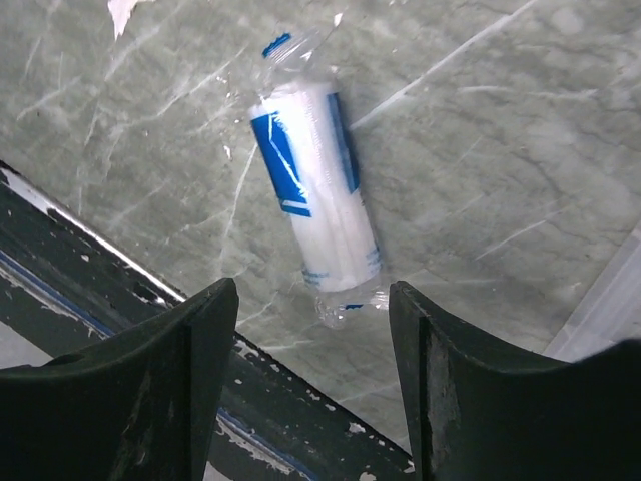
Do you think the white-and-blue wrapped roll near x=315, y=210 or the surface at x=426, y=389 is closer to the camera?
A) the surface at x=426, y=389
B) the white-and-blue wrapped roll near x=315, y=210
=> A)
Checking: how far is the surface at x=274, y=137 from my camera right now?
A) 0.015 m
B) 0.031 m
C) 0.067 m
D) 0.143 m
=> D)
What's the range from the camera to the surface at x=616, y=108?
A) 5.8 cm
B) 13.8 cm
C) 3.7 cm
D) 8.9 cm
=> B)
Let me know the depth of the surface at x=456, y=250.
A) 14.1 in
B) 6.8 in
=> B)
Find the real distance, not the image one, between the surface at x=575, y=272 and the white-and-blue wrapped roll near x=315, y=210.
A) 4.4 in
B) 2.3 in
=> A)
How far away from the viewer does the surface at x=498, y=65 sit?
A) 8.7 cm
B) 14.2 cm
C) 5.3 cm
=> B)
